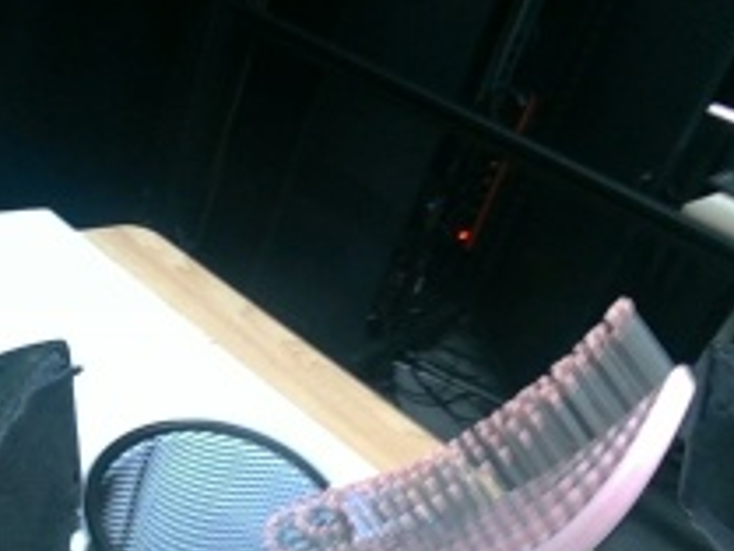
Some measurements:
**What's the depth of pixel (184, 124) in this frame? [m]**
approximately 1.421 meters

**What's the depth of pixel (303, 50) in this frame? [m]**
approximately 1.321 meters

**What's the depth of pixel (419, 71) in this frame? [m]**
approximately 1.546 meters

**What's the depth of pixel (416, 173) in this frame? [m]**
approximately 1.578 meters

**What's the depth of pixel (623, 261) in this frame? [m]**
approximately 1.654 meters

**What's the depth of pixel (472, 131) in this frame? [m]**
approximately 1.150 meters

